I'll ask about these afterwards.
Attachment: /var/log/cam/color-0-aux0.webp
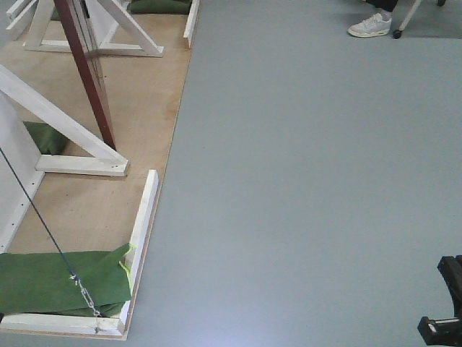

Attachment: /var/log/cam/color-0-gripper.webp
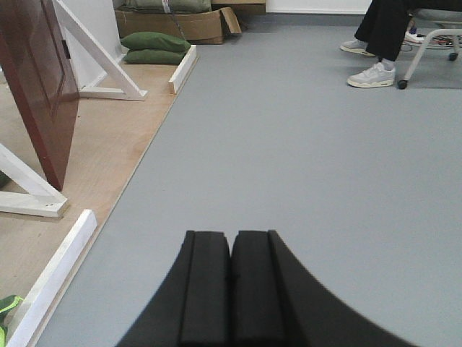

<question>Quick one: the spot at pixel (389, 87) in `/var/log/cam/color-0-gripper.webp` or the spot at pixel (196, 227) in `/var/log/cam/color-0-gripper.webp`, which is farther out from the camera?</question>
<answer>I'd go with the spot at pixel (389, 87) in `/var/log/cam/color-0-gripper.webp`.</answer>
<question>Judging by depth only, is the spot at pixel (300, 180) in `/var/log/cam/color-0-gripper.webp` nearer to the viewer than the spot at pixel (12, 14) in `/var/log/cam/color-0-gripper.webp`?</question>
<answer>No.</answer>
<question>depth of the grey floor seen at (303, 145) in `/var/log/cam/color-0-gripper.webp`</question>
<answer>Maybe 173 cm.</answer>
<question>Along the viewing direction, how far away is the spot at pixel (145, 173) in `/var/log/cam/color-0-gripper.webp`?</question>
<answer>I'd say 157 cm.</answer>
